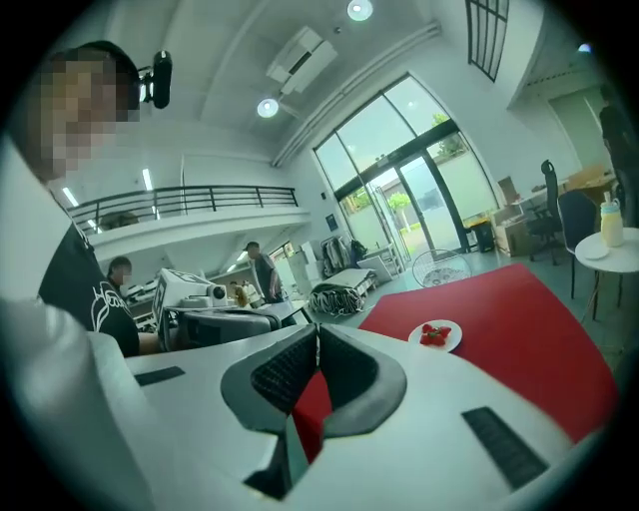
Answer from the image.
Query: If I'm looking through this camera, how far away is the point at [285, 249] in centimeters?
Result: 586
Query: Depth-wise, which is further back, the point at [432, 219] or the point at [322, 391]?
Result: point at [432, 219]
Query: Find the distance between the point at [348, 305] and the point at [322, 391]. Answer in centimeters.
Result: 219
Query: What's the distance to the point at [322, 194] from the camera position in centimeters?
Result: 400
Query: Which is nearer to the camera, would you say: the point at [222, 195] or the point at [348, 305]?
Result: point at [348, 305]
